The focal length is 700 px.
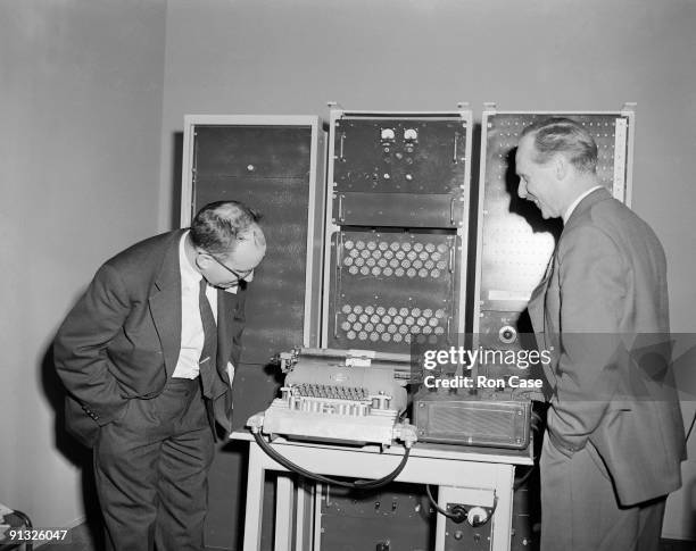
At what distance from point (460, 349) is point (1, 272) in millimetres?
1963

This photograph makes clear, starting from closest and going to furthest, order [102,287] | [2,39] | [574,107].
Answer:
[102,287] → [2,39] → [574,107]

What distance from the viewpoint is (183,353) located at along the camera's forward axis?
2561mm

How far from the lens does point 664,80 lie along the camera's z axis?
368 centimetres

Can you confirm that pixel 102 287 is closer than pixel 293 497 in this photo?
Yes

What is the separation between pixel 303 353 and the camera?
2.69 metres

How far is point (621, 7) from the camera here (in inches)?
146

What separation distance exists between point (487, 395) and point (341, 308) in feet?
3.25

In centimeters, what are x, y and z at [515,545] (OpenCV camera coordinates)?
(74, 120, 308)

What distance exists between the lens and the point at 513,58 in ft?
12.5

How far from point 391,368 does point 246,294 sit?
2.97ft

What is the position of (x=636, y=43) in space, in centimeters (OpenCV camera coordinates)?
(154, -124, 370)

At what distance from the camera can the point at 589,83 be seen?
3.76 metres

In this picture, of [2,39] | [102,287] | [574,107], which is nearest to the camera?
[102,287]

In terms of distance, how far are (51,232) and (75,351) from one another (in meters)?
1.02

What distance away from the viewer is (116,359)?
8.05 ft

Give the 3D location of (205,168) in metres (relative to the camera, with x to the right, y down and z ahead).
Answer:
(-0.66, -0.49, 3.21)

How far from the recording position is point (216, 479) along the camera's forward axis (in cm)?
330

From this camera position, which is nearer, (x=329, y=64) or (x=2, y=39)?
(x=2, y=39)

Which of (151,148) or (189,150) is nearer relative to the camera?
(189,150)

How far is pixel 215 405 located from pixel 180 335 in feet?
1.39

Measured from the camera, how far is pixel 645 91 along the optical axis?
371 centimetres

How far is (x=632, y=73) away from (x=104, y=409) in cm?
312
